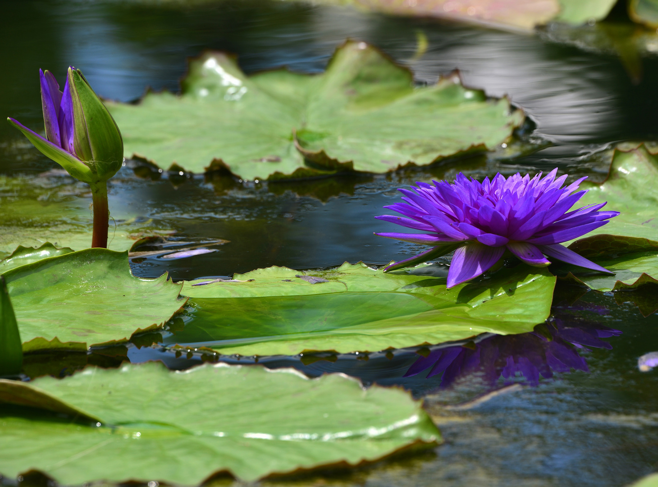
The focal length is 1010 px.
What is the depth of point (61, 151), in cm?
50.7
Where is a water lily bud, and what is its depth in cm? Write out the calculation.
Location: (77, 129)
Opposite edges: (41, 71), (106, 179)
Span in the image = sqrt((106 - 41)^2 + (179 - 71)^2) = 126 px
Actual span: about 6.4 cm
Distance = focal length * actual span / span in the image = 1010 * 6.4 / 126 = 51.3 cm
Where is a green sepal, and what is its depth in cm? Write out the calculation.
Location: (97, 128)
Opposite edges: (76, 70), (113, 174)
Span in the image = sqrt((113 - 76)^2 + (174 - 70)^2) = 110 px
Actual span: about 5.6 cm
Distance = focal length * actual span / span in the image = 1010 * 5.6 / 110 = 51.4 cm
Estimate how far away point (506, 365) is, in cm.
46.5
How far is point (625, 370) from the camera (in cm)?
45.7
